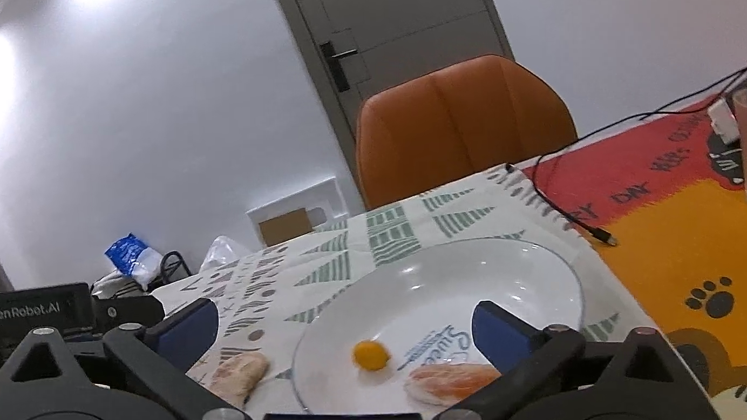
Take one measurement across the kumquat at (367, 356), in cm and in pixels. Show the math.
Physical span ≈ 2.8 cm
Opposite edges: (351, 356), (390, 356)
Span in pixels = 390 - 351 = 39 px
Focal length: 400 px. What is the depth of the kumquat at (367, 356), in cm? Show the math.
Depth = focal length * physical span / span in pixels = 400 * 2.8 / 39 = 28.7 cm
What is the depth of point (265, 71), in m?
1.69
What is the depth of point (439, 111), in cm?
82.8
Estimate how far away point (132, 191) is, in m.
1.90
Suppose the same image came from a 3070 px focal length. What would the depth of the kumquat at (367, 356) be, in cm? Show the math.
Depth = focal length * physical span / span in pixels = 3070 * 2.8 / 39 = 220.4 cm
